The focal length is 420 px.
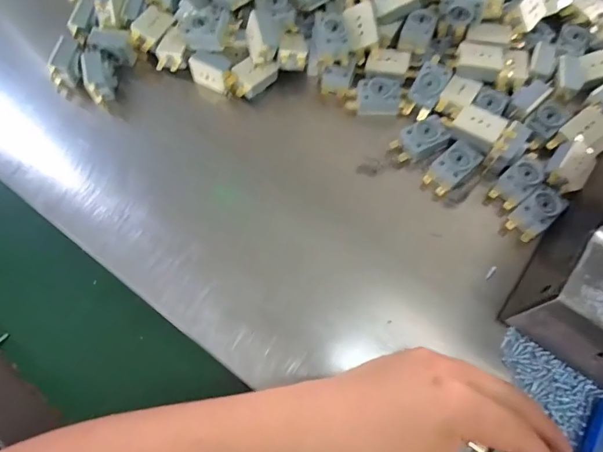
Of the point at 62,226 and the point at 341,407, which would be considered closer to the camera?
the point at 341,407

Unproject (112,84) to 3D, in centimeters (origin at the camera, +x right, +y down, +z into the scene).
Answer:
(-17.6, -13.1, 39.0)

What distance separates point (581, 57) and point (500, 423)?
345 mm

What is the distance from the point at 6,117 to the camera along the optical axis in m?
1.054

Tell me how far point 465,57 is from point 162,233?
304 mm

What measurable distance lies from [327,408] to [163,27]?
36.8 centimetres

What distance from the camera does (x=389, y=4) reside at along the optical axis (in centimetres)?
38.2

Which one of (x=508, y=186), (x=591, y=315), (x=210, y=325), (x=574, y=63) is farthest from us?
(x=574, y=63)

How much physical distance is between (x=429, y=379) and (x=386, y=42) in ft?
1.020

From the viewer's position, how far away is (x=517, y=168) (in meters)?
0.346

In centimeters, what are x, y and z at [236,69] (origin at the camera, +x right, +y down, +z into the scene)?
(-5.9, -14.2, 38.0)

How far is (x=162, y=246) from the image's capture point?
33.7cm

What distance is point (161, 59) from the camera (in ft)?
1.293

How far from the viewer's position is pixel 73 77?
0.392 metres

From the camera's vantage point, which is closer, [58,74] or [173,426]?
[173,426]

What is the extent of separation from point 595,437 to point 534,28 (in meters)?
0.352

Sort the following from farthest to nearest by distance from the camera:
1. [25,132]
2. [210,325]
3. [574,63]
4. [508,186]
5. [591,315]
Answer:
[25,132] > [574,63] > [508,186] > [210,325] > [591,315]

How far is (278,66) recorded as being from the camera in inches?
15.29

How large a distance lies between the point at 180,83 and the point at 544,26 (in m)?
0.356

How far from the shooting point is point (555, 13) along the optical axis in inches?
15.99

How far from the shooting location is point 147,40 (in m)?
0.400

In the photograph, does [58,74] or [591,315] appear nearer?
[591,315]

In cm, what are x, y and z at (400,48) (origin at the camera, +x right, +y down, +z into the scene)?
(9.2, -16.5, 38.8)
